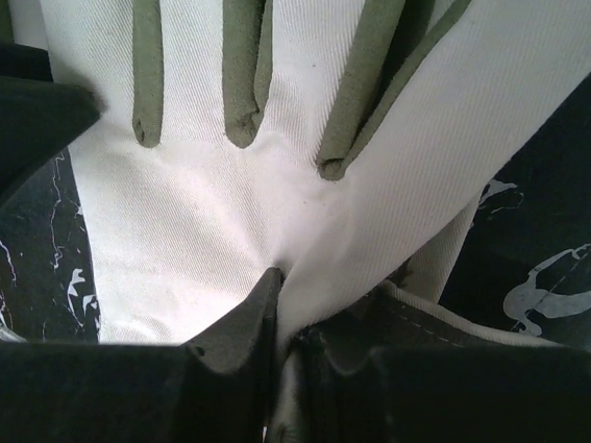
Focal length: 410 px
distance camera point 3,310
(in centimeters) about 25.3 centimeters
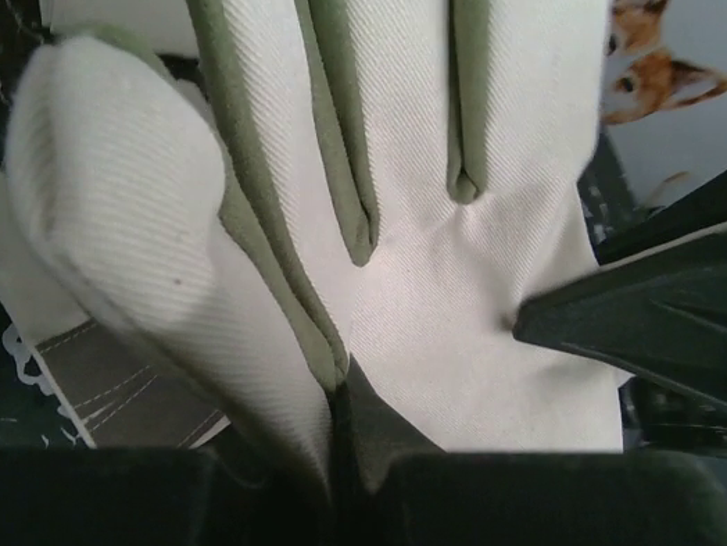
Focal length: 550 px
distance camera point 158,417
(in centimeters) about 25.5 centimeters
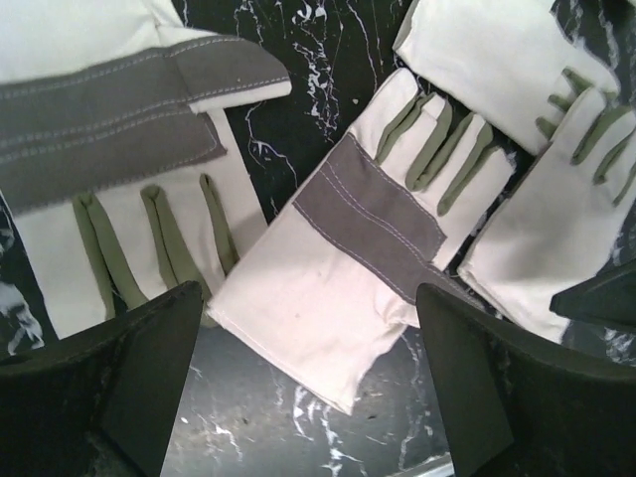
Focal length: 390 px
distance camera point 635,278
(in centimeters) about 21.2 centimeters
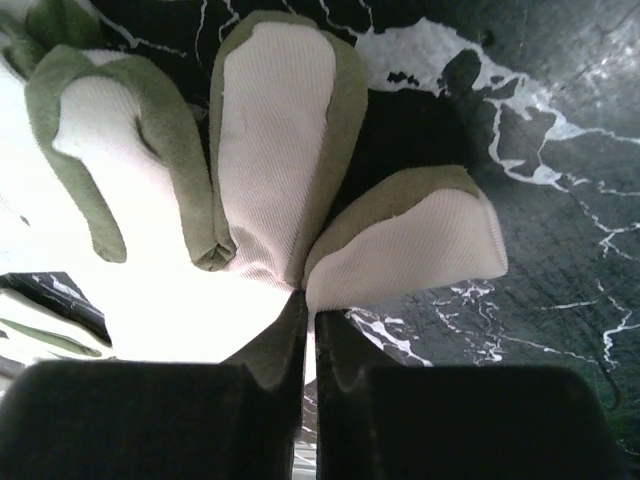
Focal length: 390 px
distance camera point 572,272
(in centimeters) about 11.2 centimeters
